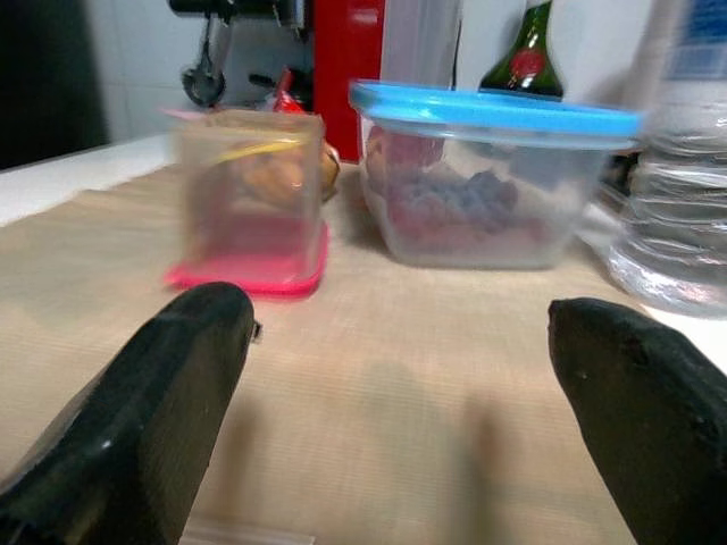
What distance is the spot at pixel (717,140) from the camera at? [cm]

19.3

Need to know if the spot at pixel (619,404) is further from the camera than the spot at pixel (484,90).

No.

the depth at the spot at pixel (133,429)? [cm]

5.5

